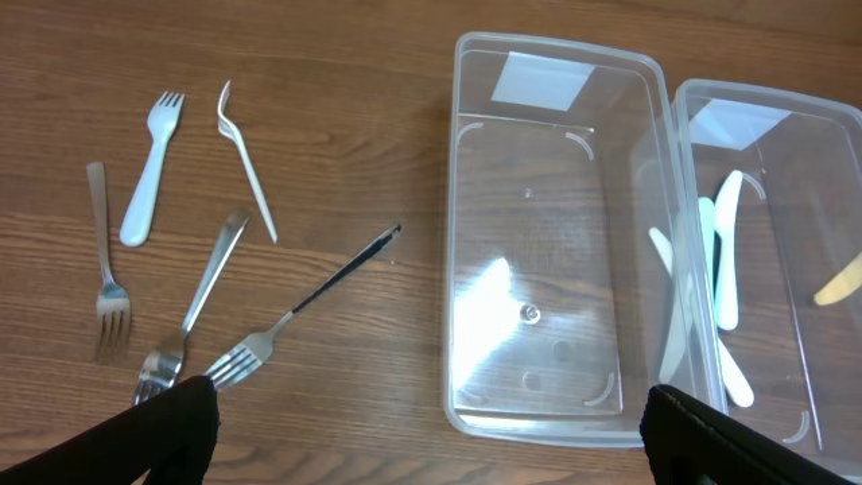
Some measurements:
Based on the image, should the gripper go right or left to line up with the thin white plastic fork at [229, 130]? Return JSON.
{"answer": "left"}

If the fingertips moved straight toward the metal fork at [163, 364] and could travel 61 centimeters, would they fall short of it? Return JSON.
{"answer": false}

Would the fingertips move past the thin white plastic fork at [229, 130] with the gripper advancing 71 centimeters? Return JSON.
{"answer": true}

